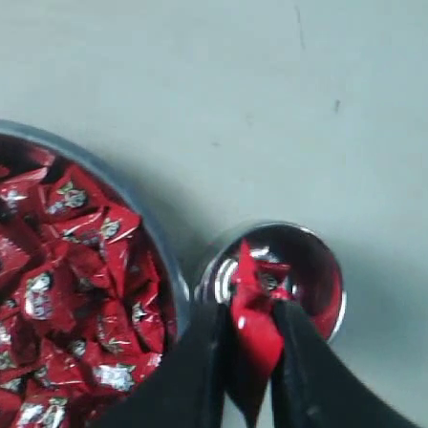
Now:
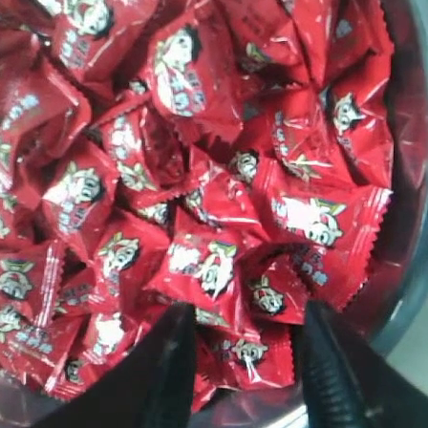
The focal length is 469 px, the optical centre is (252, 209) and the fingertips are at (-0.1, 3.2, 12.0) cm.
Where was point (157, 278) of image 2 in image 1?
out of view
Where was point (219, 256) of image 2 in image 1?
[56, 406]
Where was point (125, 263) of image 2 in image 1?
out of view
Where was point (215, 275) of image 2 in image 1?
[52, 419]
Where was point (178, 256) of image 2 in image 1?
[27, 411]
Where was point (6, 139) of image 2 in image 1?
out of view
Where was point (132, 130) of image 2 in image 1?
[5, 330]
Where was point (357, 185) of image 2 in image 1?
[143, 353]
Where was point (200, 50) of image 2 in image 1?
[53, 283]
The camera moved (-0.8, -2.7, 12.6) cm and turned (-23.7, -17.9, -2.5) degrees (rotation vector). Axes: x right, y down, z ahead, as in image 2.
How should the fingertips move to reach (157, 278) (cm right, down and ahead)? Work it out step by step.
In image 1: out of view, so can't triangulate
Depth by eye ≈ 15.6 cm
Right of the camera = (x − centre x) × depth / focal length = (157 − 252) × 15.6 / 469 = -3.2 cm
Down from the camera = (y − centre y) × depth / focal length = (278 − 209) × 15.6 / 469 = 2.3 cm
From the fingertips = (right, down, depth) − fingertips = (-3.2, 2.3, 15.6) − (-0.1, 3.2, 12.0) = (-3.1, -0.9, 3.6) cm
Between the fingers? no
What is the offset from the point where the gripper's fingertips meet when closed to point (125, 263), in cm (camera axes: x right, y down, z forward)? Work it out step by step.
In image 1: out of view, so can't triangulate
Depth by eye ≈ 15.8 cm
Right of the camera = (x − centre x) × depth / focal length = (125 − 252) × 15.8 / 469 = -4.3 cm
Down from the camera = (y − centre y) × depth / focal length = (263 − 209) × 15.8 / 469 = 1.8 cm
From the fingertips = (right, down, depth) − fingertips = (-4.3, 1.8, 15.8) − (-0.1, 3.2, 12.0) = (-4.2, -1.4, 3.8) cm
Between the fingers? no
